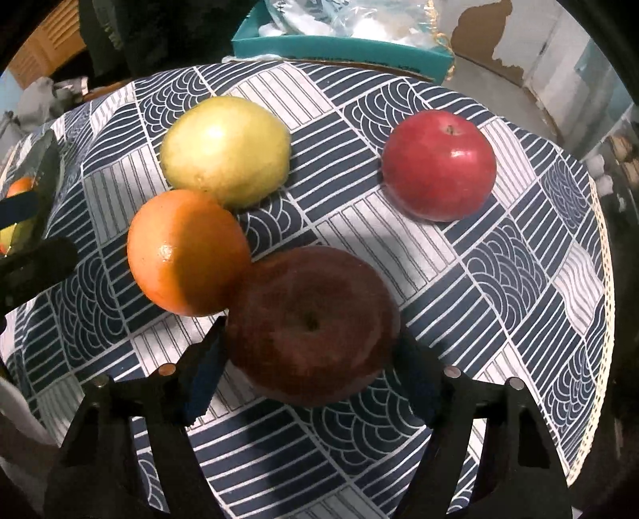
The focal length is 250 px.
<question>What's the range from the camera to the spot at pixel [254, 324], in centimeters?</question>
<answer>Approximately 8.7 cm</answer>
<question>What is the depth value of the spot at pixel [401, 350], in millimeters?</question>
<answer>Approximately 91 mm</answer>
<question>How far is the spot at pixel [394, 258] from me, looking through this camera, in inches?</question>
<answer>Approximately 5.8 in</answer>
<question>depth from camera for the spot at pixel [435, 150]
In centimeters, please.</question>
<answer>Approximately 10.6 cm</answer>
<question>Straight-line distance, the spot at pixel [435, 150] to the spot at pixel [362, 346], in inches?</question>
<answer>Approximately 4.0 in</answer>
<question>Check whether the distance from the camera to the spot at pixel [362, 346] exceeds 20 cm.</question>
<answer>No</answer>
